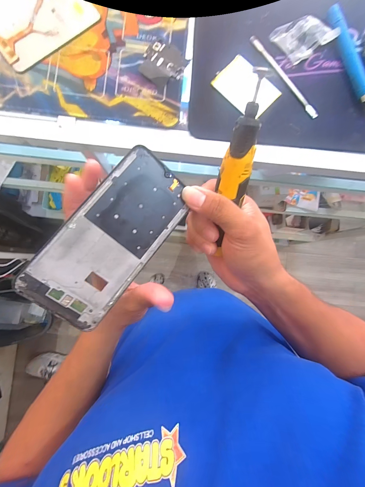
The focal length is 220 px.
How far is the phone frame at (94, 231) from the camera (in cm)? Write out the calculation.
Edge pixels: (169, 169), (47, 311)
True size: about 16.3 cm
Apparent size = sqrt((169 - 47)^2 + (311 - 169)^2) = 187 px
Depth = focal length * true size / apparent size = 220 * 16.3 / 187 = 19.2 cm
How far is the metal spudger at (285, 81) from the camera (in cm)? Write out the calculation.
Edge pixels: (251, 37), (316, 117)
True size: about 16.5 cm
Apparent size = sqrt((316 - 251)^2 + (117 - 37)^2) = 103 px
Depth = focal length * true size / apparent size = 220 * 16.5 / 103 = 35.2 cm
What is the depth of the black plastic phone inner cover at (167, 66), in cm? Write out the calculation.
Edge pixels: (144, 54), (182, 75)
True size: about 6.8 cm
Apparent size = sqrt((182 - 144)^2 + (75 - 54)^2) = 43 px
Depth = focal length * true size / apparent size = 220 * 6.8 / 43 = 34.8 cm
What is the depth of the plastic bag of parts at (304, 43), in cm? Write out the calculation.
Edge pixels: (291, 64), (338, 29)
True size: about 9.3 cm
Apparent size = sqrt((338 - 291)^2 + (64 - 29)^2) = 59 px
Depth = focal length * true size / apparent size = 220 * 9.3 / 59 = 34.7 cm
